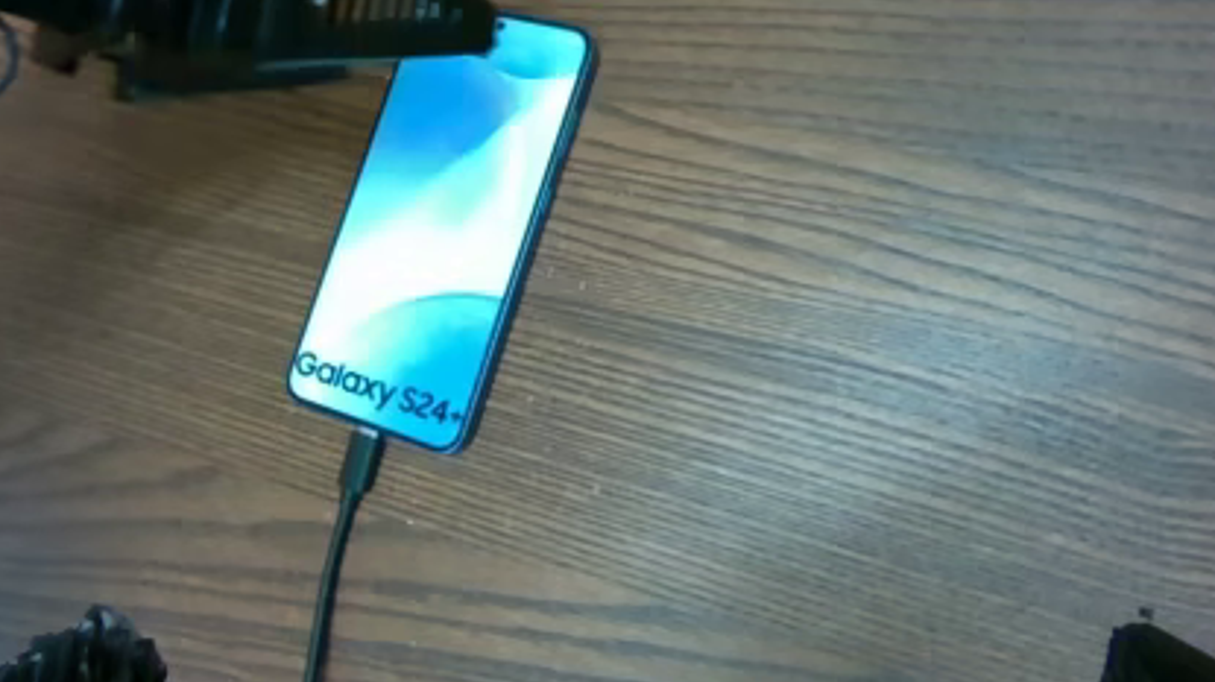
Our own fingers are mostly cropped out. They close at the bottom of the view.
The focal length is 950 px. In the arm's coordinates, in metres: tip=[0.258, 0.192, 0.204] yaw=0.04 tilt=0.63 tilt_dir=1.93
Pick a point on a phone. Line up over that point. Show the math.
Phone: pixel (478, 124)
Where the gripper would land: (794, 540)
Offset right in the image ≈ -0.108 m
Offset up in the image ≈ 0.144 m
Image right, in the arm's axes = (cos(yaw), sin(yaw)) = (cos(0.04), sin(0.04)) = (0.999, 0.040)
Image up, in the arm's axes = (-sin(yaw), cos(yaw)) = (-0.040, 0.999)
Move = offset right × image right + offset up × image up = -0.108 × (0.999, 0.040) + 0.144 × (-0.040, 0.999) = (-0.114, 0.140) m
New position = tip + move = (0.258, 0.192) + (-0.114, 0.140) = (0.144, 0.332) m
Distance to move = √((-0.114)² + 0.140²) = 0.181 m
Already lined up (within 0.02 m)? 0.181 ≥ 0.02, so no
